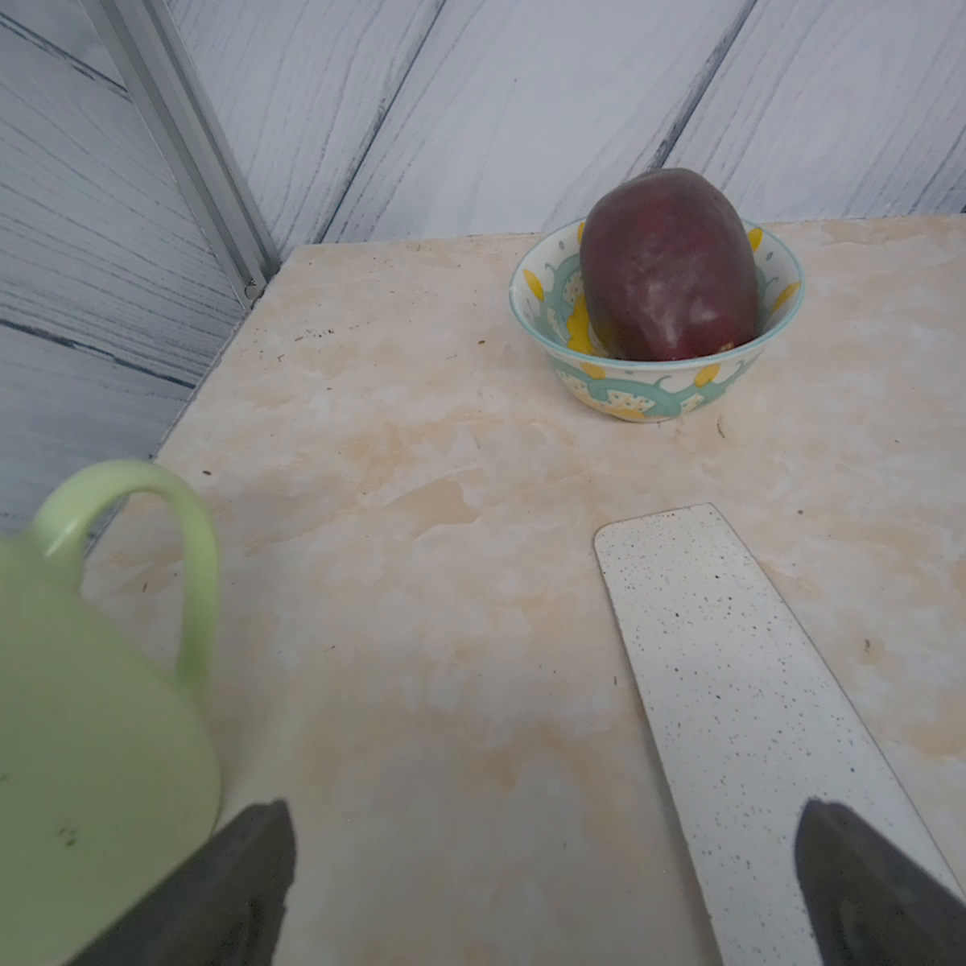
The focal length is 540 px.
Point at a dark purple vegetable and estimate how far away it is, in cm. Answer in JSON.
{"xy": [672, 296], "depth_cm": 20.1}
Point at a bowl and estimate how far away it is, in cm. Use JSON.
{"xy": [634, 390], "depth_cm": 21.3}
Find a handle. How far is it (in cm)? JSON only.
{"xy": [60, 528], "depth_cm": 11.4}
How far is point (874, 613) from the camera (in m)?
0.18
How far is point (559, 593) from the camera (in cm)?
19.7
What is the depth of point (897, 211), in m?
0.35
